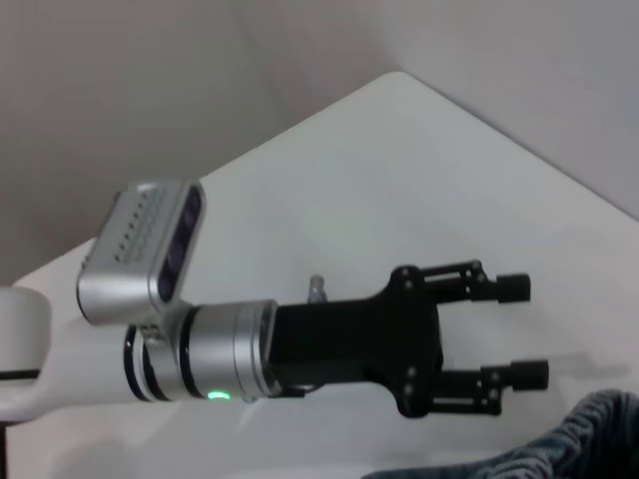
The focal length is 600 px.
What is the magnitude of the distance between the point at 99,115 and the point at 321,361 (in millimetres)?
1175

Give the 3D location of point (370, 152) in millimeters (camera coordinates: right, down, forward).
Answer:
(51, -103, 697)

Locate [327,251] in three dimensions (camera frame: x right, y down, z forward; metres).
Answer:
(0.002, 0.011, 0.609)

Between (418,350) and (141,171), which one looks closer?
(418,350)

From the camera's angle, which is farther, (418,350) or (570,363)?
(570,363)

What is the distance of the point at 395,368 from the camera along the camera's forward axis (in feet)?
1.007

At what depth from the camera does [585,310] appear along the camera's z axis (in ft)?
1.560

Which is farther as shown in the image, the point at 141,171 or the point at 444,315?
the point at 141,171

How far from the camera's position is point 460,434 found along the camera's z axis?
43.9 centimetres

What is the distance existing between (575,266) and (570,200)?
7.9 cm

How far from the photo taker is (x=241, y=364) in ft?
1.078

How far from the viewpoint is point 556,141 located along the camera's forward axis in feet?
1.829

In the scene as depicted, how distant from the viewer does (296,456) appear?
0.468 meters

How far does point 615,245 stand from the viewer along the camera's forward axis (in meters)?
0.508

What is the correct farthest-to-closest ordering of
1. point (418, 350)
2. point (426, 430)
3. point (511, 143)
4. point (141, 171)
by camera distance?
point (141, 171)
point (511, 143)
point (426, 430)
point (418, 350)

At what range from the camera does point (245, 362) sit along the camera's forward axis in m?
0.328

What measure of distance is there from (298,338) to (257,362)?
2.5 cm

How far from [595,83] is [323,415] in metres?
0.332

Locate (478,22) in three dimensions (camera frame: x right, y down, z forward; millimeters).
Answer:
(140, -202, 561)

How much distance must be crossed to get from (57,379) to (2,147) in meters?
1.072

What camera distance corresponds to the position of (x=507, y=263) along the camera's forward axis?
0.530m

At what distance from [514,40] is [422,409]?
0.359 metres

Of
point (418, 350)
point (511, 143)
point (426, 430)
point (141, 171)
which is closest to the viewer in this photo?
point (418, 350)
